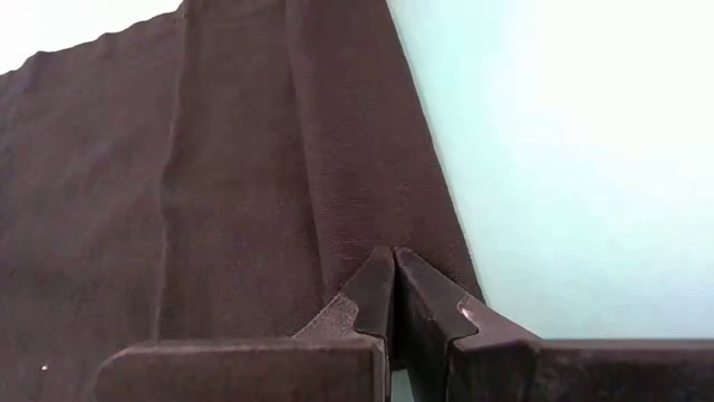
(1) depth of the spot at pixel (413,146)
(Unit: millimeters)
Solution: 143
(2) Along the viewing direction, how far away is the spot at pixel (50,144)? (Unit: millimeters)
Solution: 216
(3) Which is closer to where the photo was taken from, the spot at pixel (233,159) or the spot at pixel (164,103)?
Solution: spot at pixel (233,159)
